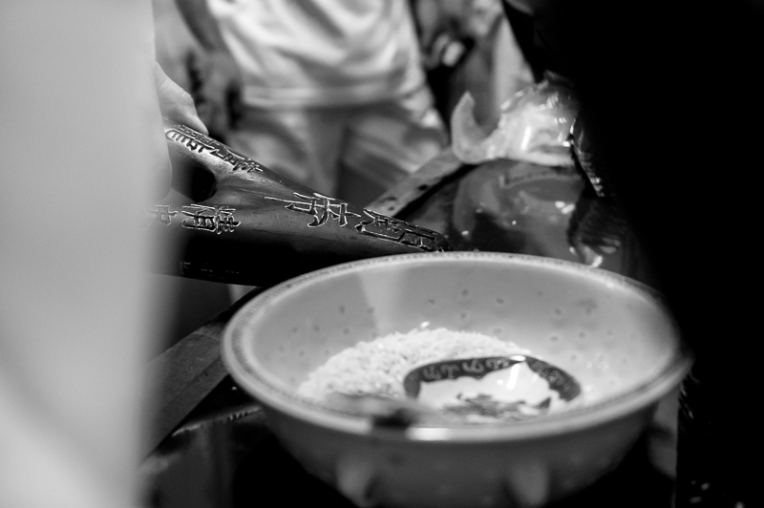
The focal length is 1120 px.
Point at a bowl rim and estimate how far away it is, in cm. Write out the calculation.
Pixel: (466, 431)
Edge pixels: (222, 354), (688, 370)
Apparent span = √((688 - 222)² + (370 - 354)²) = 466 px
Physical span ≈ 22.8 cm
Depth = focal length · physical span / apparent span = 1120 · 22.8 / 466 = 54.8 cm
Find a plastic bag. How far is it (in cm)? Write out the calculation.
Pixel: (519, 127)
Edge pixels: (452, 141), (577, 114)
Apparent span = √((577 - 452)² + (141 - 114)²) = 128 px
Physical span ≈ 13.3 cm
Depth = focal length · physical span / apparent span = 1120 · 13.3 / 128 = 116.4 cm
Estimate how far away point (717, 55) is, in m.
0.52
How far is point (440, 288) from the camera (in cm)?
70.1
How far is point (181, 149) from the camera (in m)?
0.86
